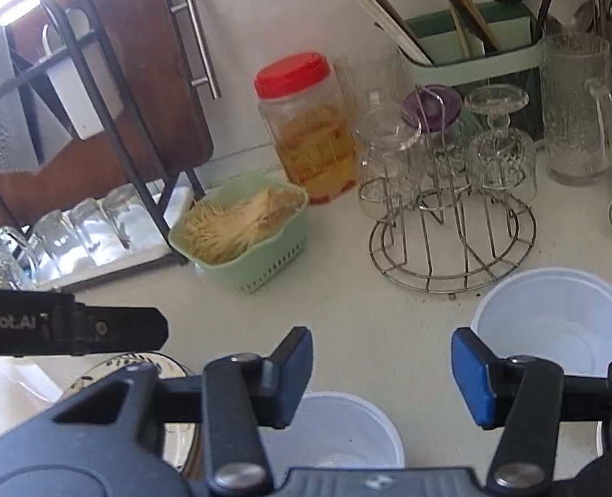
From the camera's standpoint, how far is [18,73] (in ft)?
1.420

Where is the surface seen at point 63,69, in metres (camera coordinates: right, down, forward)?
(-0.263, -0.181, 0.432)

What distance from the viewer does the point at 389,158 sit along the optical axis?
1.420 feet

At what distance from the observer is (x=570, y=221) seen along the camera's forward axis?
0.419 metres

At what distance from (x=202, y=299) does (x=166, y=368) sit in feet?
0.462

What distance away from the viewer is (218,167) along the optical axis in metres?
0.685

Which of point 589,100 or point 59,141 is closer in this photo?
point 589,100

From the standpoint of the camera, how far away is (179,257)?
0.568m

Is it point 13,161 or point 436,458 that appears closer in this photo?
point 436,458

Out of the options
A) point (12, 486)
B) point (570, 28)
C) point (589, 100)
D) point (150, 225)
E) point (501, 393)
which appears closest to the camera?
point (12, 486)

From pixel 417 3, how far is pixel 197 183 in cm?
39.5

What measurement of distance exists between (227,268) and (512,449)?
15.72 inches

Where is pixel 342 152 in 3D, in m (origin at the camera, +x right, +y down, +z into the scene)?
(0.043, -0.117, 0.567)

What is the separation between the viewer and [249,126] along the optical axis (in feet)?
2.097

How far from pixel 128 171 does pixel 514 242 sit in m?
0.410

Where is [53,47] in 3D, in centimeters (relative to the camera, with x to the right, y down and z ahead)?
(-27.6, -20.4, 42.1)

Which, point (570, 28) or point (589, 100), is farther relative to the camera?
point (570, 28)

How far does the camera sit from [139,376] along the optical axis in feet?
0.297

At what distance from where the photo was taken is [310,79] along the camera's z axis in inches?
19.99

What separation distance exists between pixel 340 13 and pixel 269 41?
0.313 feet

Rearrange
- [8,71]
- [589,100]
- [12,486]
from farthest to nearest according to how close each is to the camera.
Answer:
[8,71] > [589,100] > [12,486]

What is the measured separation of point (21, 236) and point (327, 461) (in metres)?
0.537

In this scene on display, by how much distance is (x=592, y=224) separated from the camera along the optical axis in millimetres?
404
